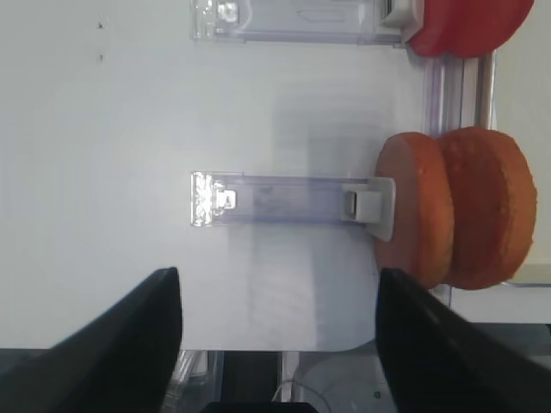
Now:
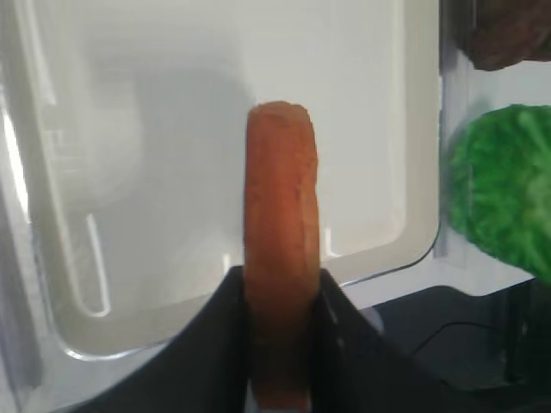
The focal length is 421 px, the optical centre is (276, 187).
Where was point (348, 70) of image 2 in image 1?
out of view
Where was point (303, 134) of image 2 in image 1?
moved
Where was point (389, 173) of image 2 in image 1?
out of view
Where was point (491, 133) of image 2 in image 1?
out of view
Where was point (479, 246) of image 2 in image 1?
out of view
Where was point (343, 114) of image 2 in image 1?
out of view
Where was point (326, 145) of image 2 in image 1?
out of view
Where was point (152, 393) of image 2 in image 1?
on the gripper
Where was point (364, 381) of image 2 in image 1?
on the gripper
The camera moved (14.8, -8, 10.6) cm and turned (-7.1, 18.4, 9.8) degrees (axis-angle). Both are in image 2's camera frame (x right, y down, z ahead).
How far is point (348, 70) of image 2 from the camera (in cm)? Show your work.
In image 1: out of view, so can't triangulate
Estimated depth ≈ 27.6 cm
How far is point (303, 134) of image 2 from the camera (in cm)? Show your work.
In image 1: it moved, so can't triangulate
Estimated depth ≈ 10.2 cm
